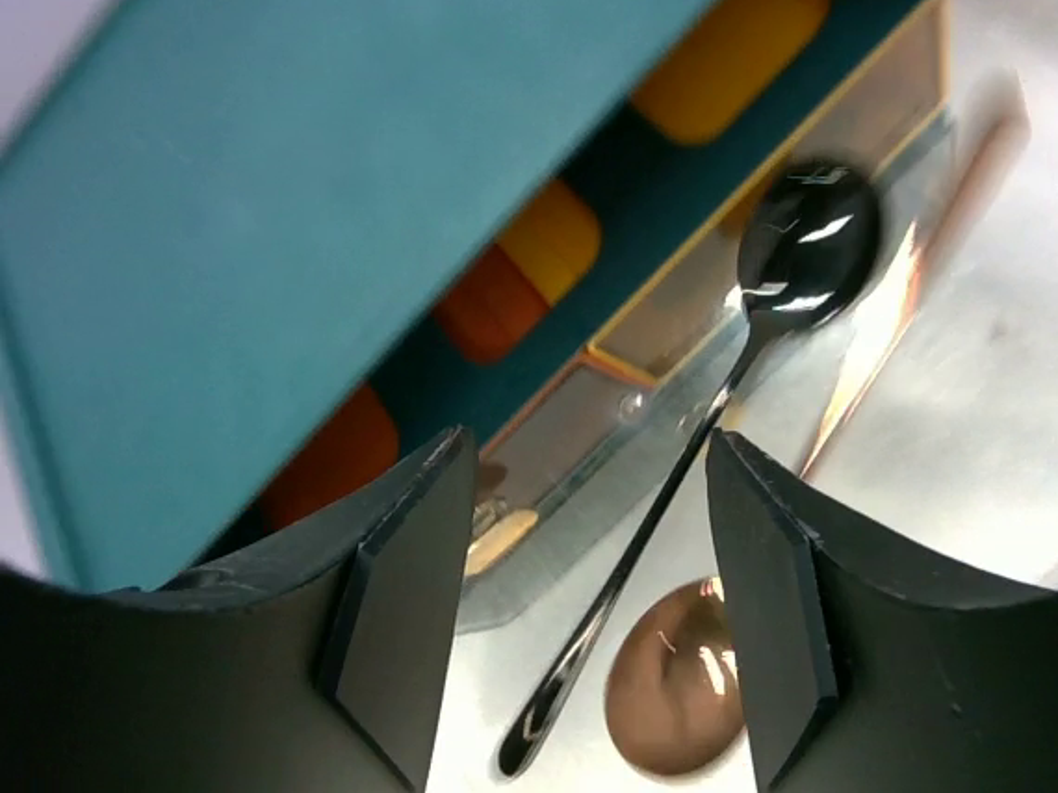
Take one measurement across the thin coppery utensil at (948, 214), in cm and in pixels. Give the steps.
Actual size ≈ 18.4 cm
Edges: (822, 414), (1022, 99)
Apparent size = √((1022 − 822)² + (414 − 99)²) = 373 px
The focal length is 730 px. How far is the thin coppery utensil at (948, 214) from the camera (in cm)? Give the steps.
Depth = focal length × actual size ÷ apparent size = 730 × 18.4 ÷ 373 = 36.0 cm
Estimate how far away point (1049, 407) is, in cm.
31.9
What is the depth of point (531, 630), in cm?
40.2
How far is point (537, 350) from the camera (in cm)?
25.5
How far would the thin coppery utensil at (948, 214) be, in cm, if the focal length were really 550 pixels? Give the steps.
Depth = focal length × actual size ÷ apparent size = 550 × 18.4 ÷ 373 = 27.1 cm
